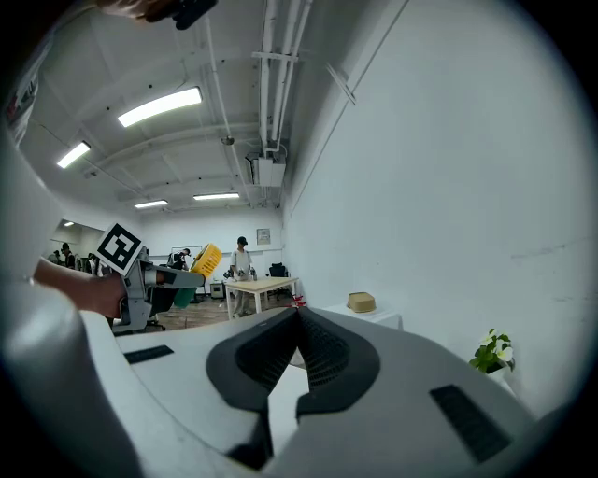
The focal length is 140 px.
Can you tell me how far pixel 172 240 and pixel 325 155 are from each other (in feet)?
18.306

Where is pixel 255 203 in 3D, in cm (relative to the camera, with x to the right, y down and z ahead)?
(-150.2, -111.0, 475.9)

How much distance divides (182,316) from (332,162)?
3.899 metres

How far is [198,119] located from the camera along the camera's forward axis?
5.652 ft

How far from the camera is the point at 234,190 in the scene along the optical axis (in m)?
4.031

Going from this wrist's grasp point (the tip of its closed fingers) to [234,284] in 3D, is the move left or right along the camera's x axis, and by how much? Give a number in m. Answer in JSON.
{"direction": "left", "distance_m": 1.119}

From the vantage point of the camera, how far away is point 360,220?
84.0cm

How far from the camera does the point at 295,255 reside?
114.83 inches

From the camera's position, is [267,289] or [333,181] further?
[267,289]

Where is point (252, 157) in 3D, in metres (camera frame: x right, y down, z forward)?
(-0.844, -1.452, 2.345)

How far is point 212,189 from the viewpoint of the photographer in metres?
3.846

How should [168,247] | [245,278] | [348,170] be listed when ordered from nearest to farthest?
1. [348,170]
2. [245,278]
3. [168,247]

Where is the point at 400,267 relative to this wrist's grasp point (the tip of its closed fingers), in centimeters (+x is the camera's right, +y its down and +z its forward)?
(46.8, 9.2, 44.1)

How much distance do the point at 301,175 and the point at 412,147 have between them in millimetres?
1946

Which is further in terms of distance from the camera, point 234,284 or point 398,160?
point 234,284

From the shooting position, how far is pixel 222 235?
446.5cm

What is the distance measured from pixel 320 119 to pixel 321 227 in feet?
4.015

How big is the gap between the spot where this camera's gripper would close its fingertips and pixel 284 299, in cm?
392.2

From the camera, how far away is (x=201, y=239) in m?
4.279

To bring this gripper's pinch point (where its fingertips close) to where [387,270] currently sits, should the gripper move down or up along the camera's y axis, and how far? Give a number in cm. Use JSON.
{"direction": "down", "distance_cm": 12.1}

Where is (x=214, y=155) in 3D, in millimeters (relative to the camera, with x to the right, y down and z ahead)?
(-1890, -1809, 2645)

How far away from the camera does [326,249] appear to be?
4.556 ft

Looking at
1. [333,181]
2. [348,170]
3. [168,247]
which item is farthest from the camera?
[168,247]

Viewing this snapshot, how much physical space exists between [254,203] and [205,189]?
66.50 inches

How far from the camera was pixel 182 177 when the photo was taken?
9.946 ft

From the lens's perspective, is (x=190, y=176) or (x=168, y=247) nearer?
(x=190, y=176)

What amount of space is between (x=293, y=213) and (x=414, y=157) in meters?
2.563
